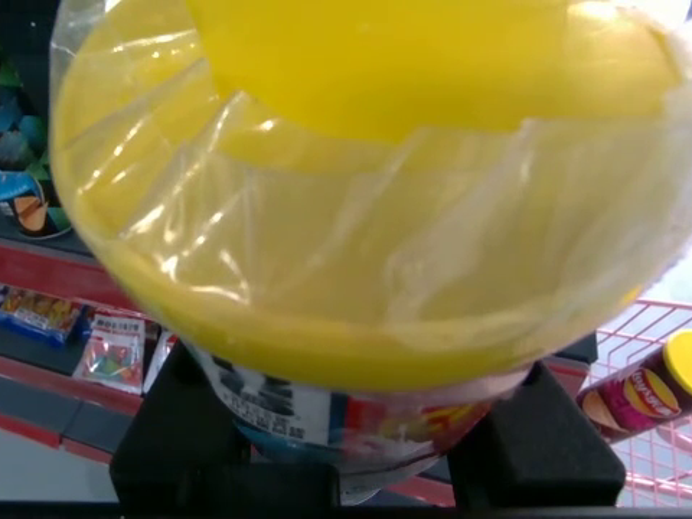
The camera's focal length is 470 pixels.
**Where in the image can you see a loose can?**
[668, 378]

